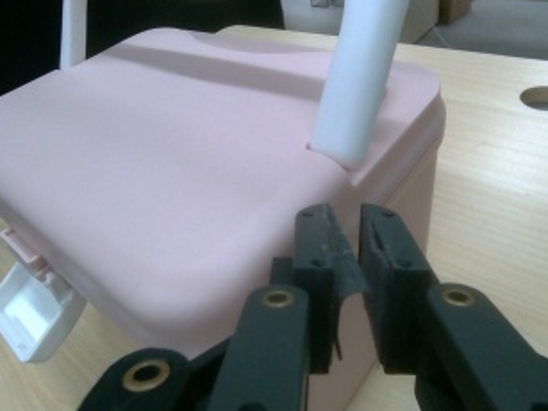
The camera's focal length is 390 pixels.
Please report the distance between the lens and the box located at <181, 165>.
Answer: Its depth is about 13.5 centimeters.
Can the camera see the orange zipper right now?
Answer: no
In this image, which is closer: the spot at <452, 88> or the latch?
Answer: Going with the latch.
